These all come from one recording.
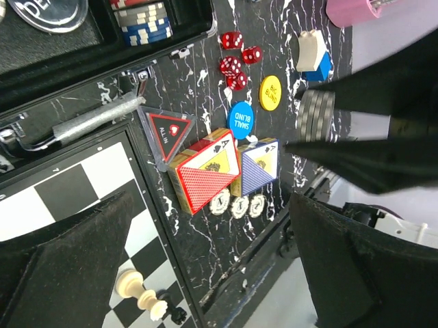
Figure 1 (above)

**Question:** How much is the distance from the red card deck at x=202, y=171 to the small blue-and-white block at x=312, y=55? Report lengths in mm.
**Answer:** The straight-line distance between the red card deck at x=202, y=171 and the small blue-and-white block at x=312, y=55 is 277 mm.

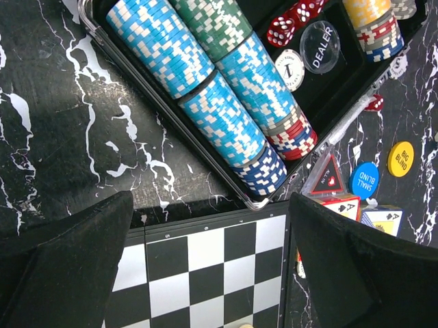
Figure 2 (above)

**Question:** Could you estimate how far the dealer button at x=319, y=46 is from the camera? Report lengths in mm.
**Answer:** In this image, the depth of the dealer button at x=319, y=46 is roughly 265 mm.

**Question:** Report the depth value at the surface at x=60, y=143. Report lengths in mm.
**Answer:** Along the camera's viewing axis, the surface at x=60, y=143 is 197 mm out.

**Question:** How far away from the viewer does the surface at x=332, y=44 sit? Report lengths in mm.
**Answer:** The surface at x=332, y=44 sits 271 mm from the camera.

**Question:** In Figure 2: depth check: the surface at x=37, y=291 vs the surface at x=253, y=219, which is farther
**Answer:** Of the surface at x=37, y=291 and the surface at x=253, y=219, the camera is farther from the surface at x=253, y=219.

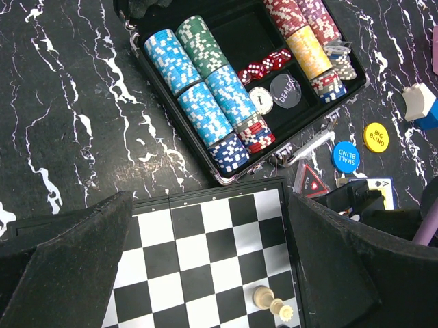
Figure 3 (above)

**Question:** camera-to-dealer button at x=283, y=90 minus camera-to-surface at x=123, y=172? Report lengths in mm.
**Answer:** The distance from the camera to the dealer button at x=283, y=90 exceeds that to the surface at x=123, y=172 by 69 mm.

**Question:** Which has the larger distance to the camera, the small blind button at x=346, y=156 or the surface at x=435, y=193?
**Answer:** Given the small blind button at x=346, y=156 and the surface at x=435, y=193, the farther one from the lens is the small blind button at x=346, y=156.

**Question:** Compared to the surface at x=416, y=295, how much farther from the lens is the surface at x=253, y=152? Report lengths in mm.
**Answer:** The surface at x=253, y=152 is more remote from the camera than the surface at x=416, y=295 by 272 mm.

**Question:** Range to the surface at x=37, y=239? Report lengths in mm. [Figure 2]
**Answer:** The distance between the lens and the surface at x=37, y=239 is 80 mm.

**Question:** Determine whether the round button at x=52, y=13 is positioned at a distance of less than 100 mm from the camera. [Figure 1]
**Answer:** No

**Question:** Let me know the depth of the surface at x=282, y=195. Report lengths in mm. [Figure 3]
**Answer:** The distance between the lens and the surface at x=282, y=195 is 354 mm.

